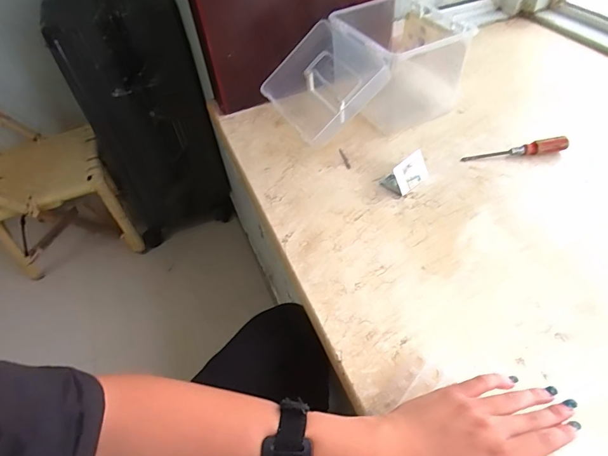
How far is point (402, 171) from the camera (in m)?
0.562
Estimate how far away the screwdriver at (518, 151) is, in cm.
60.3
